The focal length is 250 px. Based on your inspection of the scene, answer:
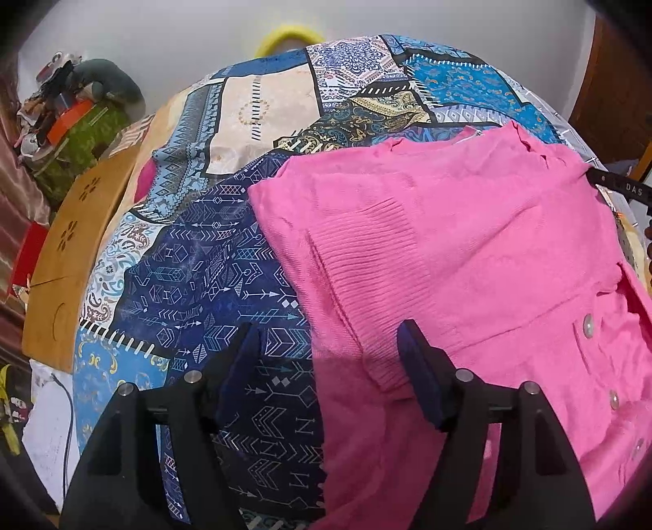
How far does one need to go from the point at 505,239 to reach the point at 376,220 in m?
0.072

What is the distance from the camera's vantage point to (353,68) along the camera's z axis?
1.124 ft

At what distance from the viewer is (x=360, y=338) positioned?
0.105 metres

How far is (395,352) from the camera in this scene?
10.1 cm

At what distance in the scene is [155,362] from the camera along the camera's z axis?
147 millimetres

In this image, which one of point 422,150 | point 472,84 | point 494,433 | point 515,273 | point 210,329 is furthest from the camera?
point 472,84

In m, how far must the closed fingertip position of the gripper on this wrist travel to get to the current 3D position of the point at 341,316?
0.024

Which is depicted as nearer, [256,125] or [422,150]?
[422,150]

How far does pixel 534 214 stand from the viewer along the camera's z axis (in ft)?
0.363

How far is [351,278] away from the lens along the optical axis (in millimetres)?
116

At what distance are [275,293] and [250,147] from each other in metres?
0.258

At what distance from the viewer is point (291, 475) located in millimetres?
78

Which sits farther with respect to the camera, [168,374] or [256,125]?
[256,125]

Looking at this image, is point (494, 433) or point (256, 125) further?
point (256, 125)

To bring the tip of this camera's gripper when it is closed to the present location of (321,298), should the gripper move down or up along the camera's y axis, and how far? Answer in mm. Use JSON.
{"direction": "up", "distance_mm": 19}

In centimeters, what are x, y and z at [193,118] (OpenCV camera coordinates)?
(-22.4, -24.3, 32.6)

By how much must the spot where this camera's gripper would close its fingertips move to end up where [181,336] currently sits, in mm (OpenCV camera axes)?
(-98, 15, 14)

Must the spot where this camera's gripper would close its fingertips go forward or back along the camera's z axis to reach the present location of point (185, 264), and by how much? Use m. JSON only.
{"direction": "forward", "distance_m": 0.048}

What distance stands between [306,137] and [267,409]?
215mm

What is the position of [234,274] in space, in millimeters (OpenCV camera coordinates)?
(-55, 6, 143)

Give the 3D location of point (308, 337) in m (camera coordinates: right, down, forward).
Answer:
(-0.008, 0.033, 0.109)

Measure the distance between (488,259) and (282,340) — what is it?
108 mm

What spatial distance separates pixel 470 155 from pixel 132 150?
2.096 ft

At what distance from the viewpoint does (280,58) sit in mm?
412

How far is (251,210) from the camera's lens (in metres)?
0.181

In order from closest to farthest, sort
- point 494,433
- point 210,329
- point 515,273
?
point 494,433, point 515,273, point 210,329

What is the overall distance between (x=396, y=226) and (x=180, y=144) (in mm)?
345
